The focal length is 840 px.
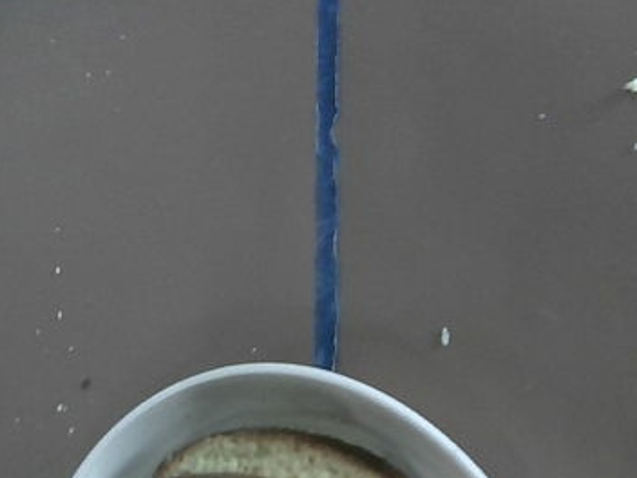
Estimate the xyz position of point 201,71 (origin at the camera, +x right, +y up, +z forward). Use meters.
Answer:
(-0.048, 0.069, 0.344)

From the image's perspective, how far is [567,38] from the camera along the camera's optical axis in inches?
10.83

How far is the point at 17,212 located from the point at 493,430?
23.6 cm

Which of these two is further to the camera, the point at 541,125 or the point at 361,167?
the point at 361,167

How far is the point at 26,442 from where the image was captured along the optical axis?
359 mm

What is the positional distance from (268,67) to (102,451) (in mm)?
157

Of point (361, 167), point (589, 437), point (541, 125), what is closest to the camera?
point (589, 437)

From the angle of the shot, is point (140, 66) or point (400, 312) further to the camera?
point (140, 66)

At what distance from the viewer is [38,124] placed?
0.38m

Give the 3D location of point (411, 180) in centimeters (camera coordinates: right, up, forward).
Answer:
(3.3, 2.1, 29.3)

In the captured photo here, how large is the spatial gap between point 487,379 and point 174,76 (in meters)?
0.18

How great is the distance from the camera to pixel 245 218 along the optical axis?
32.3cm

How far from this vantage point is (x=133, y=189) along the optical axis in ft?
1.15

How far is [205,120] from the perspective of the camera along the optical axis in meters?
0.34

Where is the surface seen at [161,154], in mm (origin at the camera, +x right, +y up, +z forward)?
(-65, 35, 347)

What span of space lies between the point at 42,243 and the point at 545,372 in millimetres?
225

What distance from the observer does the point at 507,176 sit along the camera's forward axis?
278mm

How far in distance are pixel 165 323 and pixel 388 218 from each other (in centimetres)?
10.2

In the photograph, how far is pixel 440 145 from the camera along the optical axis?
29.0cm

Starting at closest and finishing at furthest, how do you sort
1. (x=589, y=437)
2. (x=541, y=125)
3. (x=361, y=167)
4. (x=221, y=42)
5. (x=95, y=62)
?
(x=589, y=437), (x=541, y=125), (x=361, y=167), (x=221, y=42), (x=95, y=62)

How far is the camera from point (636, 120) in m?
0.26

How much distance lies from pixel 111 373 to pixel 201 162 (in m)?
0.09
